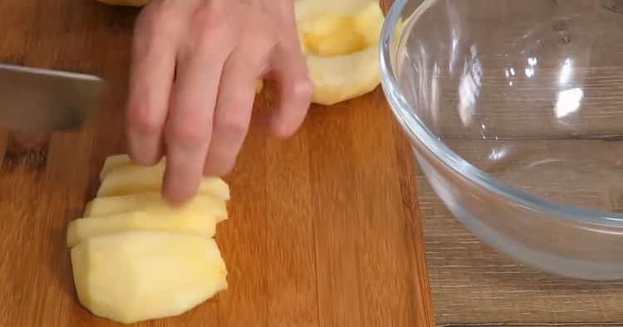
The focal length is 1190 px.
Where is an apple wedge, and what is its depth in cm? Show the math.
Position in the image: (142, 223)
Edge pixels: (67, 230), (222, 218)
Span in pixels = sqrt((222 - 67)^2 + (230 - 218)^2) = 155 px
Real span ≈ 6.8 cm
Depth = focal length * real span / span in pixels = 1190 * 6.8 / 155 = 52.2 cm
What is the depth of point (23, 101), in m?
0.546
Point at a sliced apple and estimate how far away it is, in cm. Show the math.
Position in the image: (146, 274)
Edge pixels: (75, 278), (226, 270)
Span in pixels = sqrt((226 - 75)^2 + (278 - 270)^2) = 151 px
Real span ≈ 6.4 cm
Depth = focal length * real span / span in pixels = 1190 * 6.4 / 151 = 50.4 cm
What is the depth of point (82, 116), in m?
0.561
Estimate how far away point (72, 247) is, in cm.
52.3
